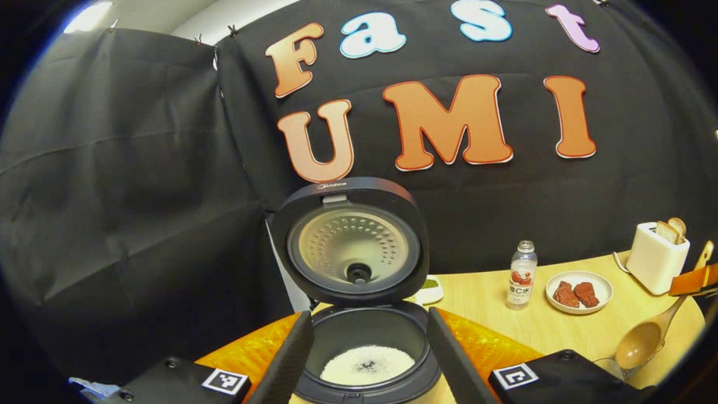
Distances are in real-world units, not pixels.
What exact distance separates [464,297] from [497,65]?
0.77m

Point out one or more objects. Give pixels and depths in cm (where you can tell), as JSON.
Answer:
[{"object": "rice cooker", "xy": [368, 384], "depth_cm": 22.2}, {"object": "spoon", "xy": [642, 342]}]

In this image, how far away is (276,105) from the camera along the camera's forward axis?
2.957 ft

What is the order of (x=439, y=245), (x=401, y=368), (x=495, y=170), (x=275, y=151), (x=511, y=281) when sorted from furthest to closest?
(x=275, y=151) → (x=439, y=245) → (x=495, y=170) → (x=511, y=281) → (x=401, y=368)

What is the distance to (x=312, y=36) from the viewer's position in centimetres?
75.8

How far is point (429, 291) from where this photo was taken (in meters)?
0.66

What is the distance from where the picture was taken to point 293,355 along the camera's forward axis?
0.327ft

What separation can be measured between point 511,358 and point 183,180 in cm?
93.3

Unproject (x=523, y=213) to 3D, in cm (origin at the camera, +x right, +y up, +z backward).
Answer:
(51.3, -3.6, -65.6)

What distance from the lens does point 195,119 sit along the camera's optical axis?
0.78 meters

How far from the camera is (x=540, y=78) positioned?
512 mm

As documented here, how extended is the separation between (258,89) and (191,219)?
0.67 m

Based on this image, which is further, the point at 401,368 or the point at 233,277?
the point at 233,277

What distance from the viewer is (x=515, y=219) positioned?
0.67m

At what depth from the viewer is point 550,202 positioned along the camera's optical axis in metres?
0.62

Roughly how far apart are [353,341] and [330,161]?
0.66 meters

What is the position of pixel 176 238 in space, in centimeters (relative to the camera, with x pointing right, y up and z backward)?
(-57.7, -12.5, -63.0)

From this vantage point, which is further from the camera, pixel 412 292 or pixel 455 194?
pixel 455 194
